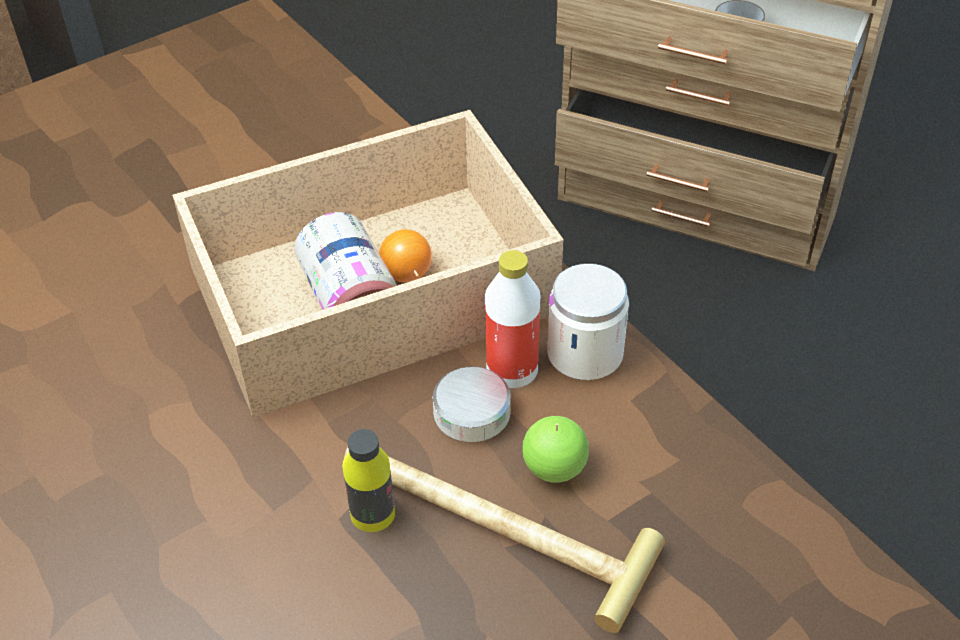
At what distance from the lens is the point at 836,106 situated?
221.0cm

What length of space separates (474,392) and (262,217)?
37.0 centimetres

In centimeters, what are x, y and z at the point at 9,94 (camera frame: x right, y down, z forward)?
(-67.8, -32.5, 177.7)

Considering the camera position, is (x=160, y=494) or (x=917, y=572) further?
(x=917, y=572)

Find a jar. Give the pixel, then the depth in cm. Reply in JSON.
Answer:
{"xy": [587, 321], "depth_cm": 132.4}

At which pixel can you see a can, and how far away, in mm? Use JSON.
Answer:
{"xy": [471, 404], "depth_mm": 1330}

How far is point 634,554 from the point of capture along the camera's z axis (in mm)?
1212

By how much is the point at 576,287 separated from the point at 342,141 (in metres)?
0.502

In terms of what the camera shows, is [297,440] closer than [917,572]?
Yes

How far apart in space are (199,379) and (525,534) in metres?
0.430

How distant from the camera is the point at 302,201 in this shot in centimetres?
151.7

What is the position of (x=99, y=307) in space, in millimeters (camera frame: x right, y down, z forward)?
(-459, -15, 1485)

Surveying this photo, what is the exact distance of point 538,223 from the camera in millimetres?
1408

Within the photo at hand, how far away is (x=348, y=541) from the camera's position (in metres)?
1.256

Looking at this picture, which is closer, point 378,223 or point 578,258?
point 378,223

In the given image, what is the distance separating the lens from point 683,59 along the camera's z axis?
2.276 meters

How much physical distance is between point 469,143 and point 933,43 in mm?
2090

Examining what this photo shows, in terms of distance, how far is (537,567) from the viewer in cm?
123.2

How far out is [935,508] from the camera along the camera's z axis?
222.3cm
